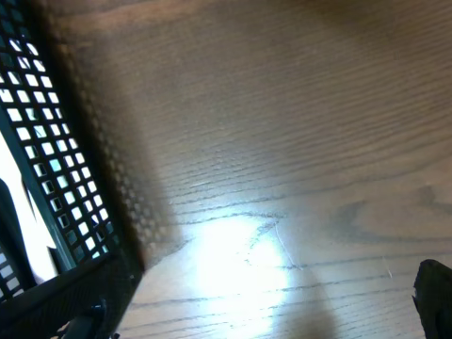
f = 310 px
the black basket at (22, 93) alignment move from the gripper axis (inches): left by 6.4, up by 1.3
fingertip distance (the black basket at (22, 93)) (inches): 8.3
